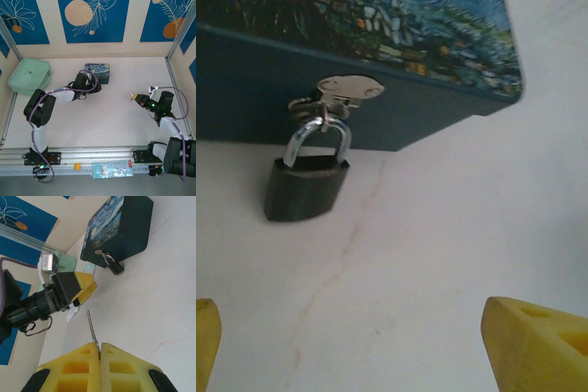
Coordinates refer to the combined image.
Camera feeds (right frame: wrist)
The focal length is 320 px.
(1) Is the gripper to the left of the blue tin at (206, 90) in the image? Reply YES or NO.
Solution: NO
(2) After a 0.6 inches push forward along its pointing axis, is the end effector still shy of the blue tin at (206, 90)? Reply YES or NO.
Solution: YES
